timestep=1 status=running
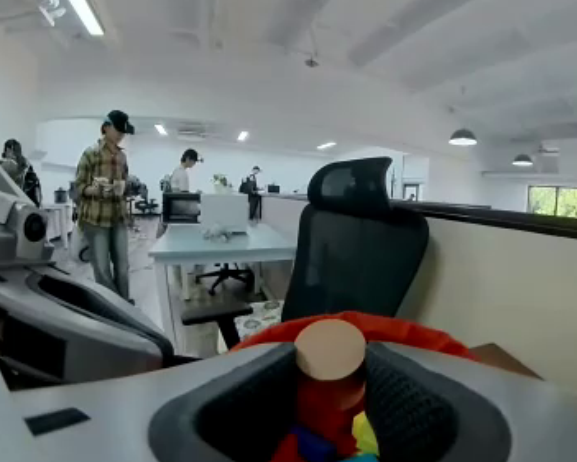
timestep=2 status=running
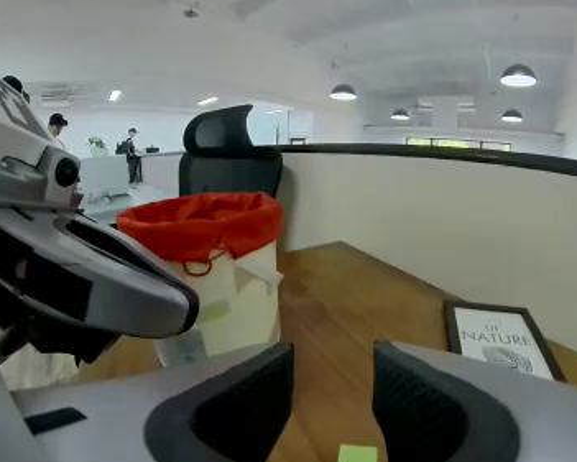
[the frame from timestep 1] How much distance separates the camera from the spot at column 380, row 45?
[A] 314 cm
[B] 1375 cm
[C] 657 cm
A
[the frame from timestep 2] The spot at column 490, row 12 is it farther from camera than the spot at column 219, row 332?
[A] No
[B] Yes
B
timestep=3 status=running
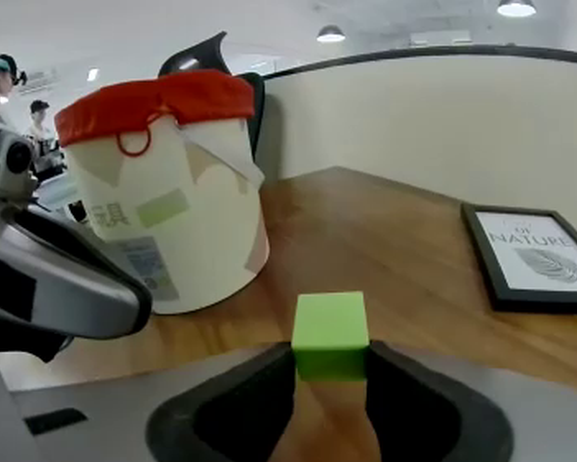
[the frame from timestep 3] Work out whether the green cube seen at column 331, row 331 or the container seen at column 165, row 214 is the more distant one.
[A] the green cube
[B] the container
B
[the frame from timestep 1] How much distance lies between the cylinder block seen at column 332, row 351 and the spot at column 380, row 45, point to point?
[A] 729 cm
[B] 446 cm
B
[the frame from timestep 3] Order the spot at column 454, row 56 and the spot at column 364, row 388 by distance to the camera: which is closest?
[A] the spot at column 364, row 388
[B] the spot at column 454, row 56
A
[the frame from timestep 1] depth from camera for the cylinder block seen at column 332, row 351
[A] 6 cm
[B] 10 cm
B
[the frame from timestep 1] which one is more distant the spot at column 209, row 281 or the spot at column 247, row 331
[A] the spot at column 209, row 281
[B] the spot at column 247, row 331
A
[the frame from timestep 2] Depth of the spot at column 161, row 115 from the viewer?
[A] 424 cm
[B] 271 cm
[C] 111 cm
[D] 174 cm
A
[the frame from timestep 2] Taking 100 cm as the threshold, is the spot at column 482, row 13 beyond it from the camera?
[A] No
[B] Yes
B
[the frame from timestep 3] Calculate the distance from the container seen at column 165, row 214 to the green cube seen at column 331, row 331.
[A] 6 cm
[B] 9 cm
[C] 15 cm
C
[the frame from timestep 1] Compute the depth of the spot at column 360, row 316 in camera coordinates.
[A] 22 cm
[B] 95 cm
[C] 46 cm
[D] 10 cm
A
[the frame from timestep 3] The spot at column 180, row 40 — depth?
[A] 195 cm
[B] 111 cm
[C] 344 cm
C
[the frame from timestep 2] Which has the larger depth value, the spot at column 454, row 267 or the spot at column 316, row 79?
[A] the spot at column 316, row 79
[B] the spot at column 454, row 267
A
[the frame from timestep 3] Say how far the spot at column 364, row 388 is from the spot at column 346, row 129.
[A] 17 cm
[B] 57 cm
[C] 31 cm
B
